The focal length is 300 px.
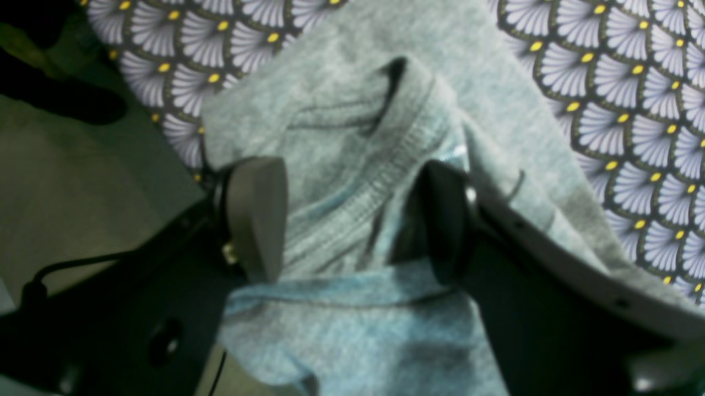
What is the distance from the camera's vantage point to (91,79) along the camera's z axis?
881mm

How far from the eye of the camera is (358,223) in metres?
0.122

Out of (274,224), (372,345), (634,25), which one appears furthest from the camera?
(634,25)

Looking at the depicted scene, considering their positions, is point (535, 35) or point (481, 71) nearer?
point (481, 71)

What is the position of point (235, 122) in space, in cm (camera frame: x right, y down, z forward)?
(-5.4, -3.5, 13.8)

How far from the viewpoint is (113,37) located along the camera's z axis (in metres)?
0.162

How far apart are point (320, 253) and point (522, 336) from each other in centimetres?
7.5

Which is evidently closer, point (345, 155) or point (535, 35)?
point (345, 155)

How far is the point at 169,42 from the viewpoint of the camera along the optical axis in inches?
6.45

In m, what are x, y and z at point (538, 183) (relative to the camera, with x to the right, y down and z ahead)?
(0.088, -0.007, 0.143)

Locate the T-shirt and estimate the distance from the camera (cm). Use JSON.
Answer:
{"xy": [353, 137], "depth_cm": 12.5}

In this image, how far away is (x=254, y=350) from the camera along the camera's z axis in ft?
0.393

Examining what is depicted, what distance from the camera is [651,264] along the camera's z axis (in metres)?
0.168

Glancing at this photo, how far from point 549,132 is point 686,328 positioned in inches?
4.58

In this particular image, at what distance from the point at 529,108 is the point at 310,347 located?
0.464ft

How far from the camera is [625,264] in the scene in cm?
15.1

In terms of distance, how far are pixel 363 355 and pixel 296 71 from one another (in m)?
0.125

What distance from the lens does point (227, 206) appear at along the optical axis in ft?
0.261
